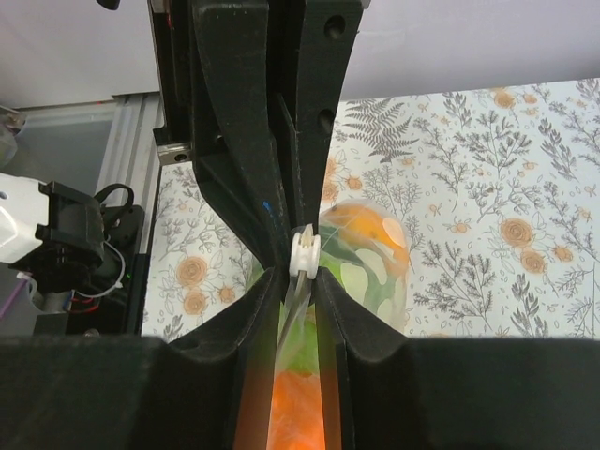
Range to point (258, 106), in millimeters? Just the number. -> 125
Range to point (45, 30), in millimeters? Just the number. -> 492
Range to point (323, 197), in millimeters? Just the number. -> 492
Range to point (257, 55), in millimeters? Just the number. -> 115
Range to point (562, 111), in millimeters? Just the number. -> 531
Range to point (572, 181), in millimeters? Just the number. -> 477
